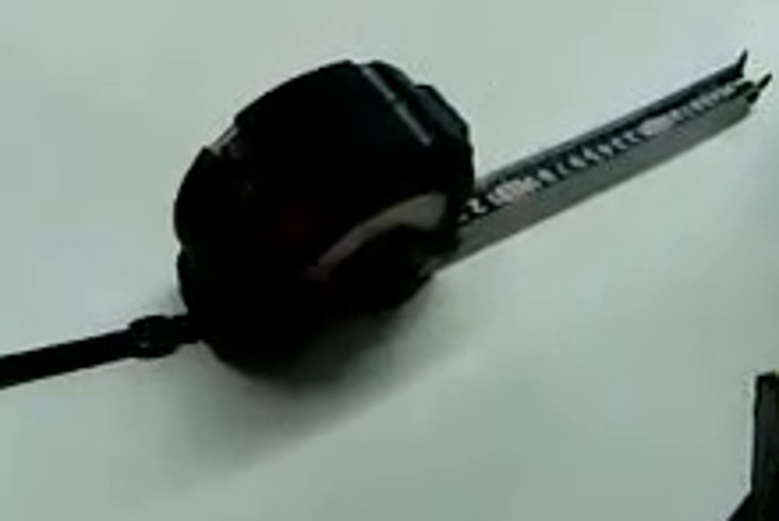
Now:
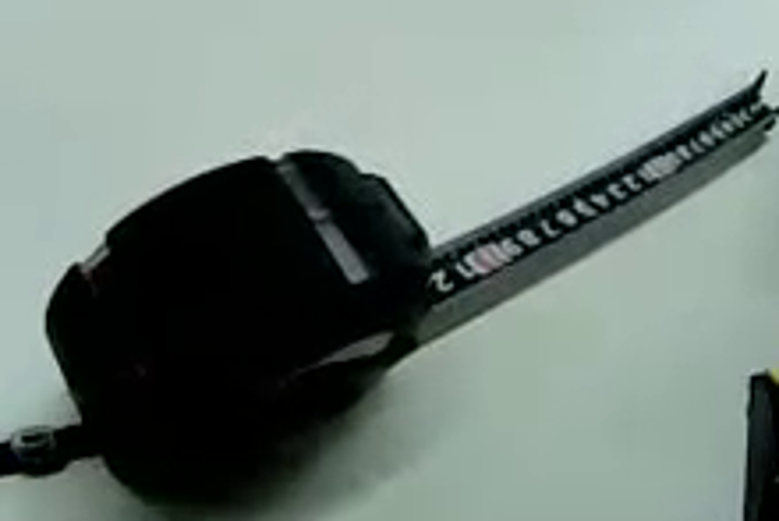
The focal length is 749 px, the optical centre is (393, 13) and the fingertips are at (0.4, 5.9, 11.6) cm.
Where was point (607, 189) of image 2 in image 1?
[611, 141]
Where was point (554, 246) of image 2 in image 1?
[568, 183]
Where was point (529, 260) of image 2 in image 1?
[548, 193]
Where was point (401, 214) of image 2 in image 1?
[453, 112]
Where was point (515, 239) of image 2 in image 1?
[535, 176]
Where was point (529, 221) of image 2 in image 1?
[546, 163]
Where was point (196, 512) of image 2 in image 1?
[284, 384]
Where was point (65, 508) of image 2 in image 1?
[171, 385]
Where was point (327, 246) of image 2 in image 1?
[402, 119]
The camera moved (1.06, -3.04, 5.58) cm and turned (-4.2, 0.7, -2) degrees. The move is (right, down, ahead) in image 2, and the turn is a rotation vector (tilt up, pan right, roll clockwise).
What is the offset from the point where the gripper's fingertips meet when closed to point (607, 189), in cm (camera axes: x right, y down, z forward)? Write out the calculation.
Match in image 1: (611, 141)
Lens distortion: small
Corrected for the turn = (611, 141) rotated by (4.2, -0.7, 2) degrees = (595, 92)
Parallax in y = 92 - 189 = -97 px
Pixels from centre = 92 - 13 = 79 px
Depth = (focal length * move down - pixels from centre * move ahead) / parallax = (749 * (-3.04) - 79 * 5.58) / (-97) = (-2276.96 - 440.82) / (-97) = -2717.78 / (-97) = 28.0 cm
Right of the camera ~ 8.4 cm
Down from the camera ~ 6.9 cm
Offset = (right, down, depth) - fingertips = (8.4, 6.9, 28.0) - (0.4, 5.9, 11.6) = (8.0, 1.0, 16.4) cm
Between the fingers? no
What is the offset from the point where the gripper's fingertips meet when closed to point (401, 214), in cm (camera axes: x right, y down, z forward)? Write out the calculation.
Match in image 1: (453, 112)
Lens distortion: small
Corrected for the turn = (453, 112) rotated by (4.2, -0.7, 2) degrees = (441, 58)
Parallax in y = 58 - 214 = -156 px
Pixels from centre = 58 - 13 = 45 px
Depth = (focal length * move down - pixels from centre * move ahead) / parallax = (749 * (-3.04) - 45 * 5.58) / (-156) = (-2276.96 - 251.1) / (-156) = -2528.06 / (-156) = 16.2 cm
Right of the camera ~ 0.2 cm
Down from the camera ~ 4.5 cm
Offset = (right, down, depth) - fingertips = (0.2, 4.5, 16.2) - (0.4, 5.9, 11.6) = (-0.2, -1.4, 4.6) cm
Between the fingers? no
